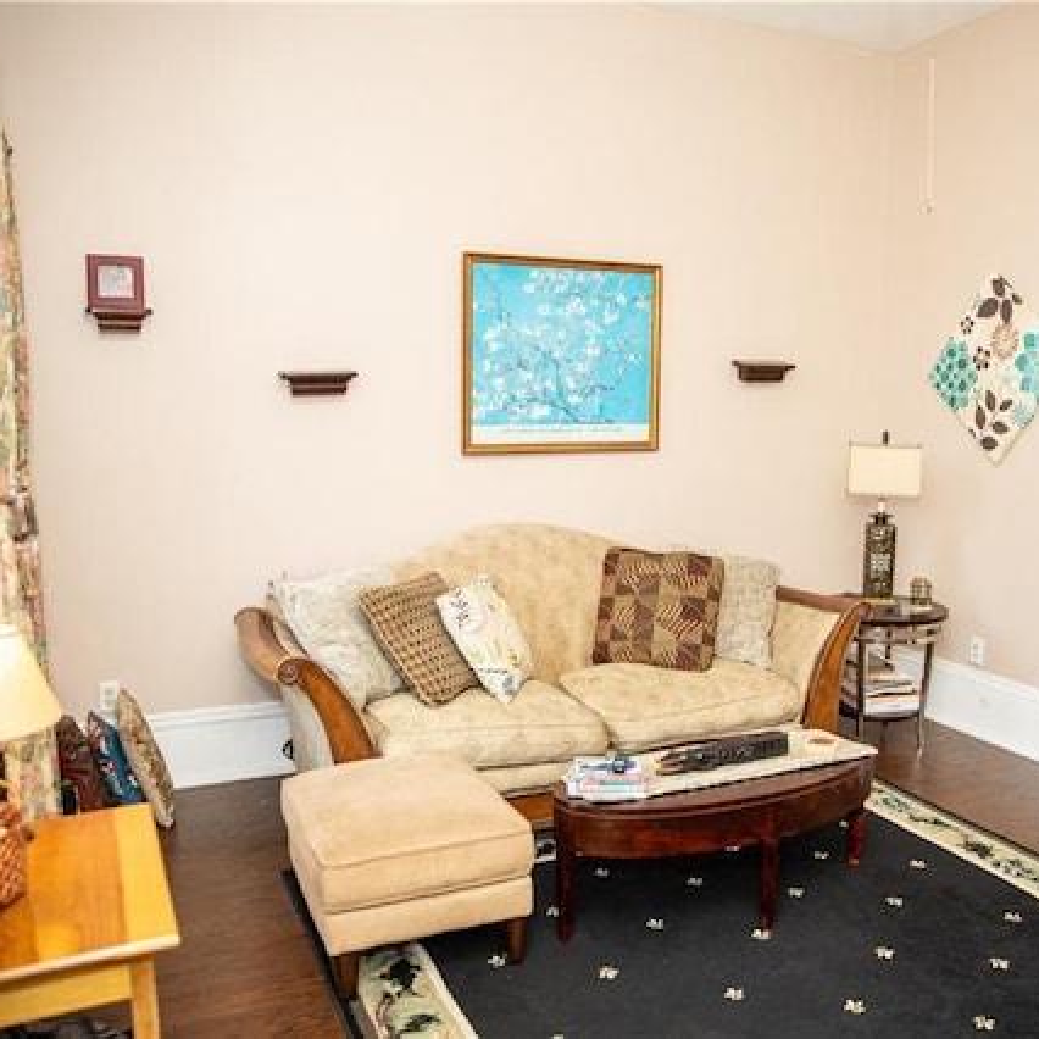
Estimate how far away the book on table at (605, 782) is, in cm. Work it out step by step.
Opposite edges: (562, 779), (646, 779)
Physical size ~ 24.1 cm
Size in the image = 646 - 562 = 84 px
Focal length ~ 1060 px
Depth = focal length * physical size / size in the image = 1060 * 24.1 / 84 = 304.1 cm
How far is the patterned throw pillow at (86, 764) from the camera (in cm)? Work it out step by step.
Opposite edges: (65, 715), (97, 810)
Physical size ~ 33.0 cm
Size in the image = sqrt((97 - 65)**2 + (810 - 715)**2) = 100 px
Depth = focal length * physical size / size in the image = 1060 * 33.0 / 100 = 349.8 cm
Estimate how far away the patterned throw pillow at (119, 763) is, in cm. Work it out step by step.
Opposite edges: (91, 710), (130, 804)
Physical size ~ 35.1 cm
Size in the image = sqrt((130 - 91)**2 + (804 - 710)**2) = 102 px
Depth = focal length * physical size / size in the image = 1060 * 35.1 / 102 = 364.8 cm
